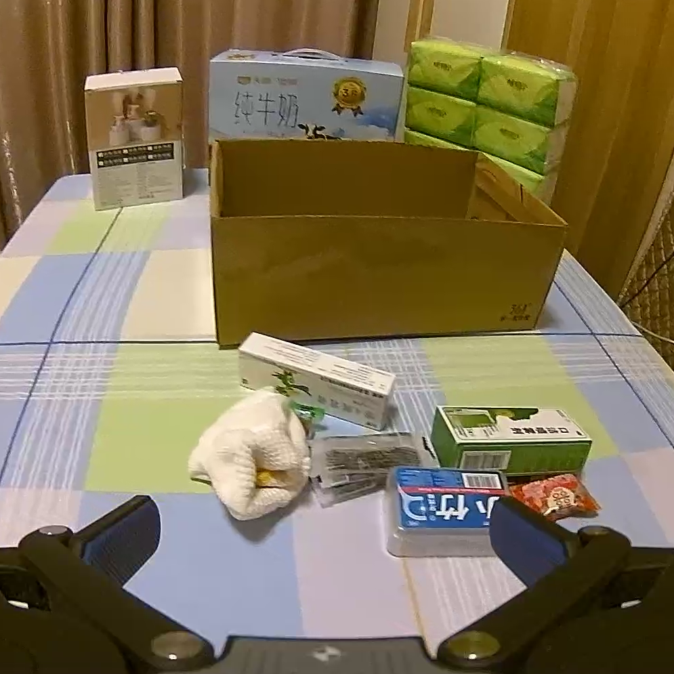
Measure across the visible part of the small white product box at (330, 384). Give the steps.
True span ≈ 12.6 cm
Opposite edges: (238, 357), (388, 402)
Span in pixels = √((388 - 238)² + (402 - 357)²) = 157 px
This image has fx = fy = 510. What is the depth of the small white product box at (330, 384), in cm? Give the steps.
Distance = focal length · true span / span in pixels = 510 · 12.6 / 157 = 40.9 cm
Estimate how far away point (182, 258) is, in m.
0.566
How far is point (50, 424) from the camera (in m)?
0.365
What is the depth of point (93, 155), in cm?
58.6
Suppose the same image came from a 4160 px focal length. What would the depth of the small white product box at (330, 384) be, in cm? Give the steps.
Distance = focal length · true span / span in pixels = 4160 · 12.6 / 157 = 333.9 cm
